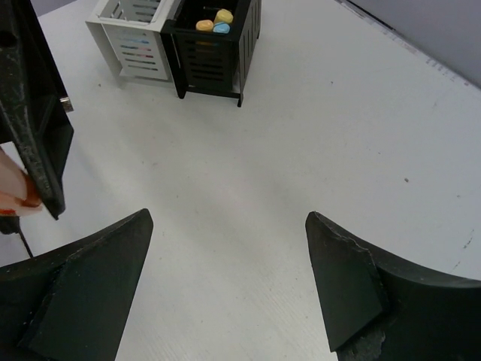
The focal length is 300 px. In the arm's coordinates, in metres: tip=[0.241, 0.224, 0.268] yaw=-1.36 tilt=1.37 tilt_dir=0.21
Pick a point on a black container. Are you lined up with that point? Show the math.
Black container: pixel (207, 62)
Where the gripper would land if lowered straight down: (238, 290)
Error right in the image ≈ -0.046 m
Error up in the image ≈ 0.303 m
Image right, in the arm's axes = (cos(yaw), sin(yaw)) = (cos(-1.36), sin(-1.36)) = (0.209, -0.978)
Image up, in the arm's axes = (-sin(yaw), cos(yaw)) = (0.978, 0.209)
Move = error right * image right + error up * image up = -0.046 * (0.209, -0.978) + 0.303 * (0.978, 0.209) = (0.287, 0.108) m
New position = tip + move = (0.241, 0.224) + (0.287, 0.108) = (0.528, 0.332) m
Distance to move = sqrt(0.287^2 + 0.108^2) = 0.307 m
Lined up (within 0.02 m)? 0.307 >= 0.02, so no
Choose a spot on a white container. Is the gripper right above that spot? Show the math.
White container: pixel (124, 26)
Where the gripper would land if lowered straight down: (238, 290)
Error right in the image ≈ -0.154 m
Error up in the image ≈ 0.316 m
Image right, in the arm's axes = (cos(yaw), sin(yaw)) = (cos(-1.36), sin(-1.36)) = (0.209, -0.978)
Image up, in the arm's axes = (-sin(yaw), cos(yaw)) = (0.978, 0.209)
Move = error right * image right + error up * image up = -0.154 * (0.209, -0.978) + 0.316 * (0.978, 0.209) = (0.277, 0.217) m
New position = tip + move = (0.241, 0.224) + (0.277, 0.217) = (0.518, 0.441) m
Distance to move = sqrt(0.277^2 + 0.217^2) = 0.352 m
Lined up (within 0.02 m)? 0.352 >= 0.02, so no
